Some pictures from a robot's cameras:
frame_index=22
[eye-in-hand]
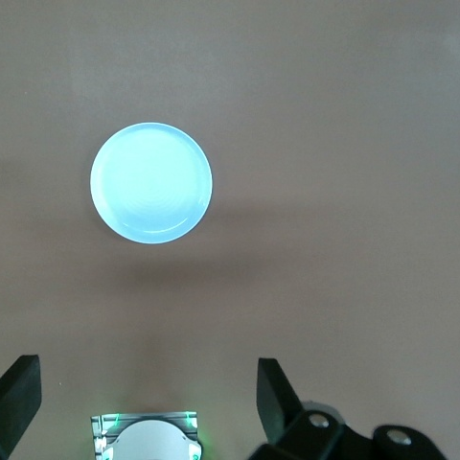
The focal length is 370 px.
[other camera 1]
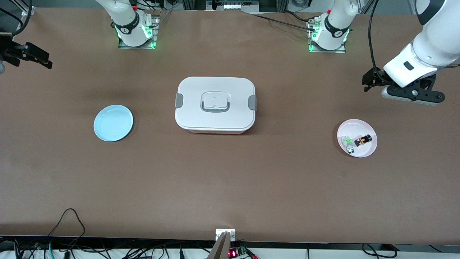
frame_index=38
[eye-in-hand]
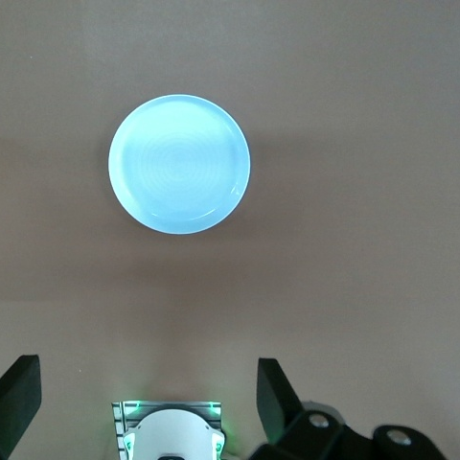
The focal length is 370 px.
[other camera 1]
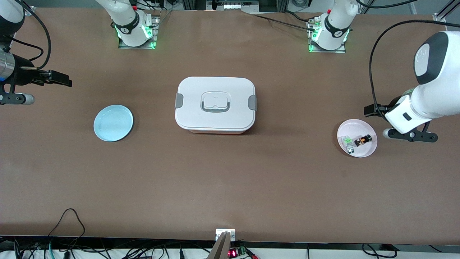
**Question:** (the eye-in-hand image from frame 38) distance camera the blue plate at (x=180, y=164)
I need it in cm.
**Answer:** roughly 49.7 cm

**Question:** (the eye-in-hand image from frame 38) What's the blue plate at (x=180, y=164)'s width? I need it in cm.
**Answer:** roughly 18.5 cm

